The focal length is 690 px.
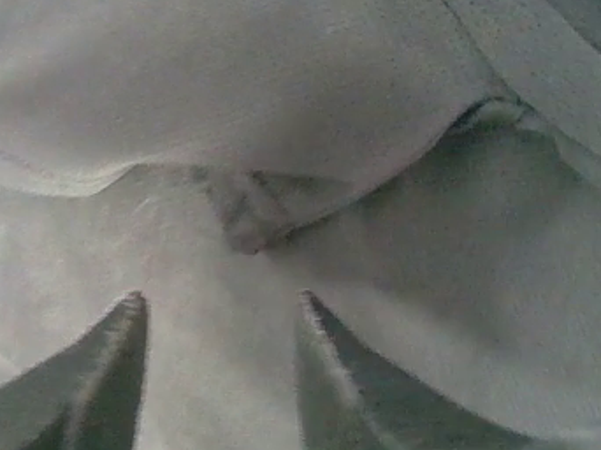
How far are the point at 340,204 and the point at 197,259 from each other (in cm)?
4.8

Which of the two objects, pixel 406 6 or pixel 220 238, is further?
pixel 220 238

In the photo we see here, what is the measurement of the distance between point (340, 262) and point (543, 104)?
59 millimetres

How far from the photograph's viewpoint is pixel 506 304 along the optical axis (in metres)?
0.155

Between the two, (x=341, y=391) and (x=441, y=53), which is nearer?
(x=341, y=391)

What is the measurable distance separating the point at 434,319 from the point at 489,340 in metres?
0.012

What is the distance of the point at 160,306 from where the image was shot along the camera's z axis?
20.1 centimetres

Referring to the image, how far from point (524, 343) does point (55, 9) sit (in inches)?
5.58

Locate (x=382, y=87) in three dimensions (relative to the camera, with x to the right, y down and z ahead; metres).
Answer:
(0.017, -0.029, 0.146)

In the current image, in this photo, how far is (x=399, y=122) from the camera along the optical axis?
14.7 cm

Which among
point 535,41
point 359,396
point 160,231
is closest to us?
point 359,396

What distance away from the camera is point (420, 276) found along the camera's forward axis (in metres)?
0.160

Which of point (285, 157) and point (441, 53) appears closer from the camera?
point (441, 53)

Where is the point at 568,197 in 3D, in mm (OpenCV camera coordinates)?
(52, -5, 140)

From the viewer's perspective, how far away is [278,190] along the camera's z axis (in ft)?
0.549

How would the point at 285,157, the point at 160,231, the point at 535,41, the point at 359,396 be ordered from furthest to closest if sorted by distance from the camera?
the point at 160,231
the point at 285,157
the point at 535,41
the point at 359,396

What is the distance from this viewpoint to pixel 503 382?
0.532ft

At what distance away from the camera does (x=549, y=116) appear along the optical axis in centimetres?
13.5

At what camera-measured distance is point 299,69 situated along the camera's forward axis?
0.153 meters

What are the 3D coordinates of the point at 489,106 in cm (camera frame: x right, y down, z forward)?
(3.6, -2.3, 13.8)

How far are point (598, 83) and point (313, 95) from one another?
5.6 cm

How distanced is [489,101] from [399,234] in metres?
0.036

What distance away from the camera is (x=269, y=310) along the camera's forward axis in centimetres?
18.4
